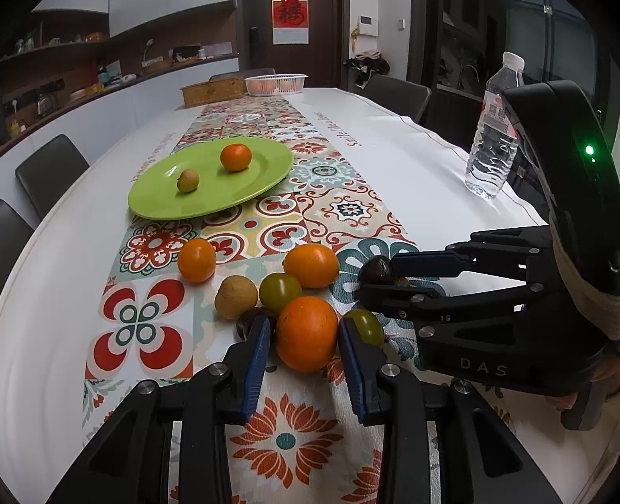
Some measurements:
Input: What's the z-distance of the spot at [322, 111] from the camera?
1) 36.6 centimeters
2) 58.5 centimeters
Output: 2
Input: If I'm looking through this camera, how far away is the spot at [295, 454]?
1) 9.6 centimeters
2) 27.1 centimeters
3) 16.1 centimeters
Output: 1
Input: Camera distance of the spot at [289, 331]?
1) 11.4 centimeters
2) 7.3 centimeters
Output: 1
Input: Give me the depth of the spot at [447, 250].
1) 14.5 centimeters
2) 8.2 centimeters
Output: 1
Input: In the actual world, the spot at [487, 254] is how far from the spot at [295, 454]?
1) 33.2 centimeters
2) 15.9 centimeters
Output: 2
Input: Need depth of the spot at [487, 254] from the camera.
1) 7.3 centimeters
2) 21.3 centimeters
3) 12.4 centimeters
Output: 3
Input: how far is the spot at [137, 370] from the spot at [289, 331] in real life
1) 3.9 centimeters
2) 6.7 centimeters
3) 19.2 centimeters
4) 11.3 centimeters
Output: 4
